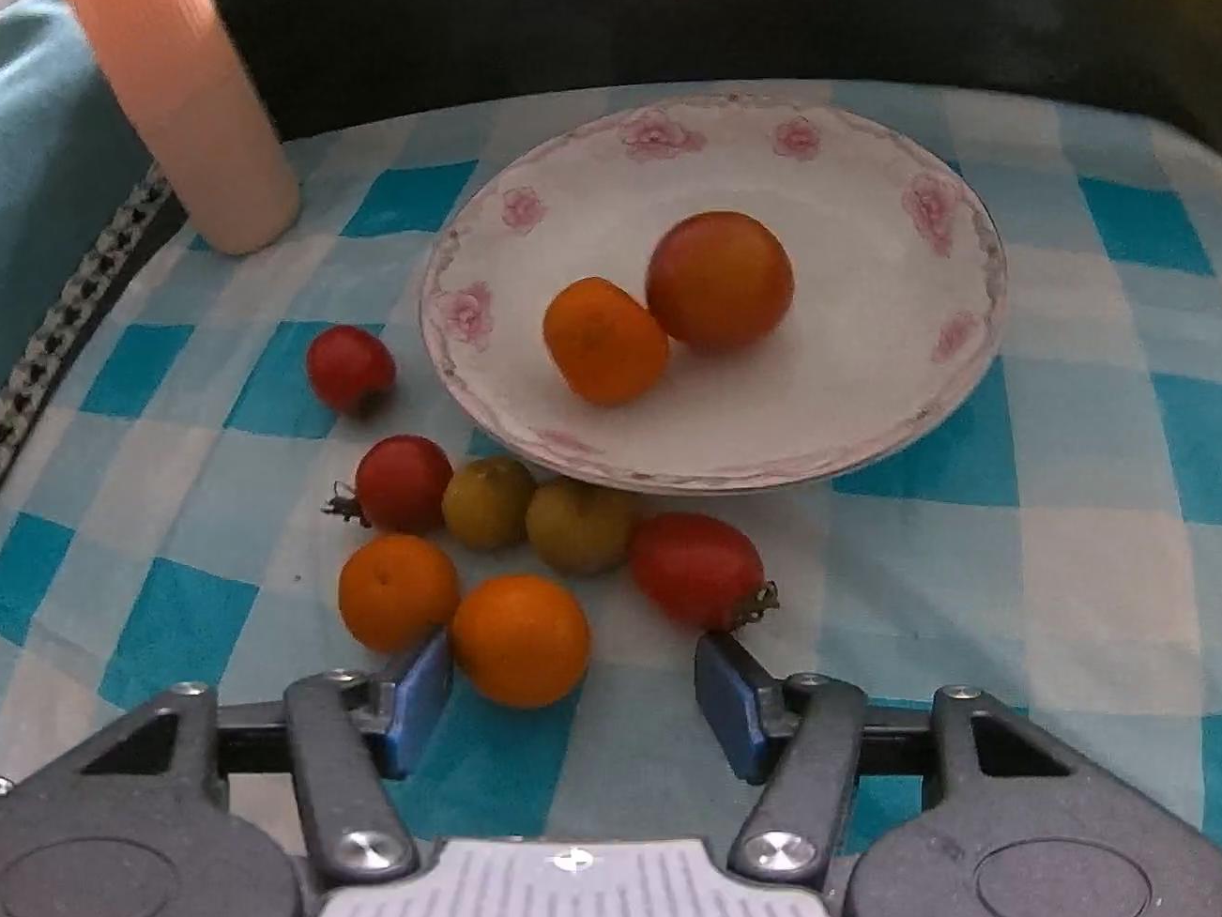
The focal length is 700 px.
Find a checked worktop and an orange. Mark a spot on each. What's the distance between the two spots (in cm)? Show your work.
Checked worktop: pixel (1132, 581), depth ≈ 14.3 cm
Orange: pixel (522, 637), depth ≈ 13.1 cm
Difference in the image plane ≈ 16.1 cm
Depth difference = 14.3 - 13.1 = 1.2 cm
Straight-line distance = √(difference in the image plane² + depth difference²) = √(16.1² + 1.2²) = 16.1 cm
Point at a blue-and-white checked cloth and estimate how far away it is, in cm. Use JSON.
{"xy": [1085, 562], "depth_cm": 15.1}
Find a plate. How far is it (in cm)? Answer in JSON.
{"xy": [849, 345], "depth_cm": 19.6}
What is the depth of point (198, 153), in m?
0.269
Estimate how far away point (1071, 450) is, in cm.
16.9
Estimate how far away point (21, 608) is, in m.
0.225
